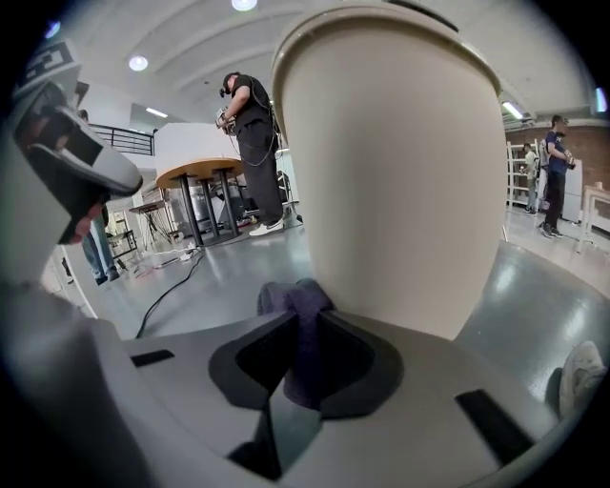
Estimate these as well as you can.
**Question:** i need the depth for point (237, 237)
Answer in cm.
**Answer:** 135 centimeters.

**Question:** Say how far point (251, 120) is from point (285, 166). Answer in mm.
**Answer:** 4870 millimeters.

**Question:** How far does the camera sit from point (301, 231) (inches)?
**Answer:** 48 inches.

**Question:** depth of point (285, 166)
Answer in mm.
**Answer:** 5364 millimeters.

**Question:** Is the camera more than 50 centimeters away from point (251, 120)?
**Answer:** Yes.

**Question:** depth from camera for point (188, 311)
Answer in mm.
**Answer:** 373 millimeters.

